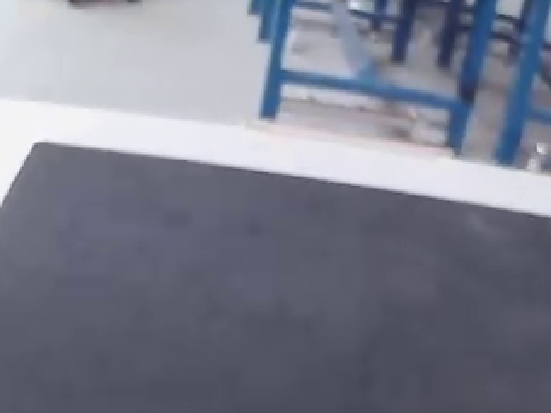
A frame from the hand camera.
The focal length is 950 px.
How distant is point <318, 5> from point <243, 149> in millimetres? Roughly is fine. Tell me briefly.
=> ~3866 millimeters
Using depth, how far is point <307, 374> from point <504, 139> in millimetres? Roughly is fine. Tell me briefly.
=> Estimated: 2843 millimeters.
Give me the depth of point <495, 104>. Use millimetres. Roughly is fine. Tell me briefly.
=> 3956 millimeters, roughly.
